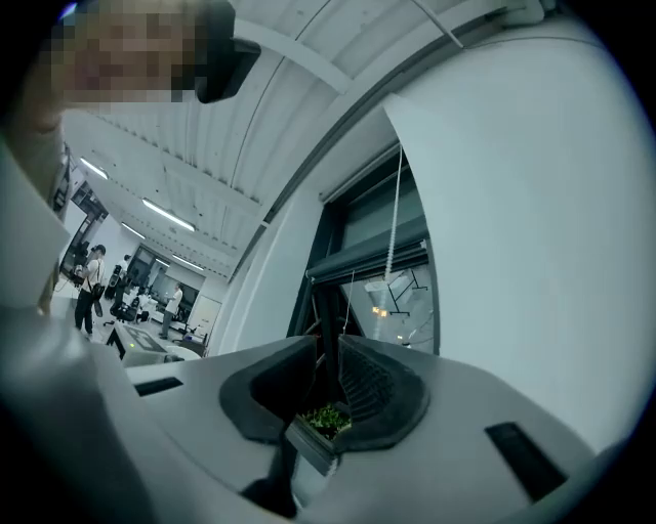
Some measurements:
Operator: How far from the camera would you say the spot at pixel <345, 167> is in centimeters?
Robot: 100.4
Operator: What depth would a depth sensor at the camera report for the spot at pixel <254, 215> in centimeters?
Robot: 190.2
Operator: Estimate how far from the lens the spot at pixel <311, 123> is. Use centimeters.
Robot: 100.1
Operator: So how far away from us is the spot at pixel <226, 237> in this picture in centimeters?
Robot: 297.9
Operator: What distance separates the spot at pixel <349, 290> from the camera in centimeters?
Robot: 108.2
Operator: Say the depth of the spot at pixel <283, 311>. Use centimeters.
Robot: 81.2
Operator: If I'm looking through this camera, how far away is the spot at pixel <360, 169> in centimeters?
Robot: 94.5
